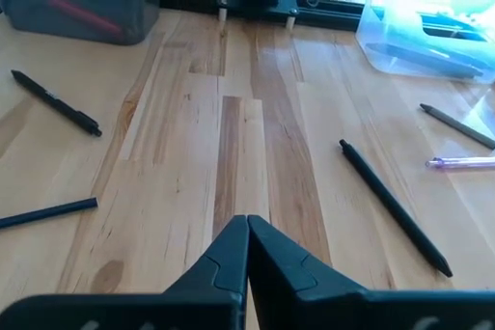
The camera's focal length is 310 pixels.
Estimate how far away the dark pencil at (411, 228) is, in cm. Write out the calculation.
True span ~ 14.4 cm
Opposite edges: (340, 142), (450, 276)
Span in the image = sqrt((450 - 340)**2 + (276 - 142)**2) = 173 px
Distance from the camera = focal length * true span / span in the image = 310 * 14.4 / 173 = 25.8 cm
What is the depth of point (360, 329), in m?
0.036
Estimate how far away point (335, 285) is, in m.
0.061
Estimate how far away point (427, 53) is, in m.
0.393
